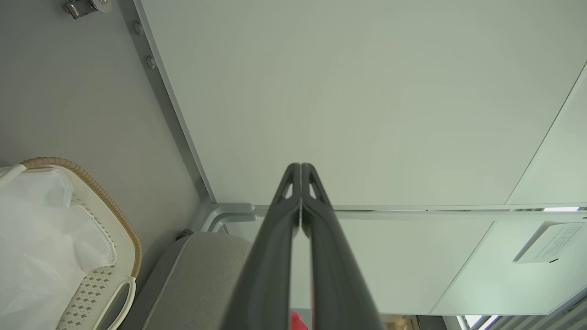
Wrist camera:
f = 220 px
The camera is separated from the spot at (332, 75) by 63.2 centimetres.
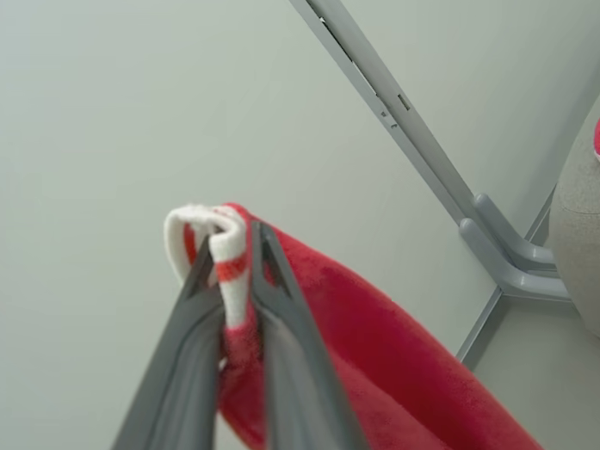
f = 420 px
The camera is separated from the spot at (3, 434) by 46.1 centimetres.
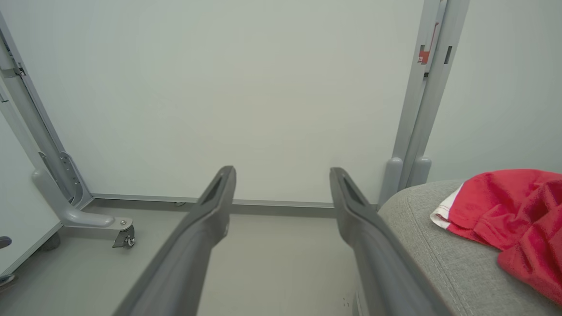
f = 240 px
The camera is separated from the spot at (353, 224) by 8.0 centimetres.
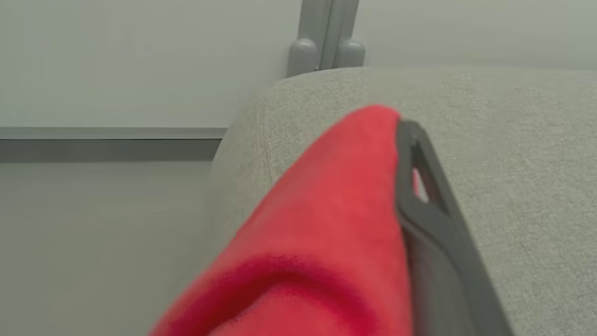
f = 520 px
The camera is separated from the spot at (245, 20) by 71.4 centimetres.
